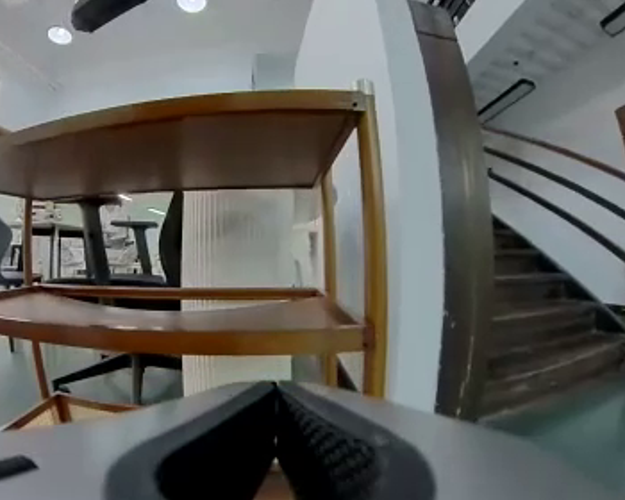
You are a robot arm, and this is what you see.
I need to know which of the surface at (145, 58) and the surface at (354, 66) is farther from the camera. Tell me briefly.
The farther one is the surface at (145, 58).
Depth to the surface at (343, 6), please. Give it in centimeters. Tell me briefly.
86.8 centimeters from the camera.
Does the camera see the surface at (141, 88) at a greater distance than the surface at (436, 63)? True or false?
true
Which is the far one, the surface at (215, 213) or the surface at (347, 199)? Tell me briefly.
That's the surface at (347, 199).
How much distance lies between the surface at (145, 58) and the surface at (215, 213), point to point, in centimeters? Tell me briefly.
About 617.3 centimeters apart.
How long would a straight line from the surface at (354, 66) to the surface at (141, 88) be, in centimeters? Tell me briefly.
About 547.1 centimeters.
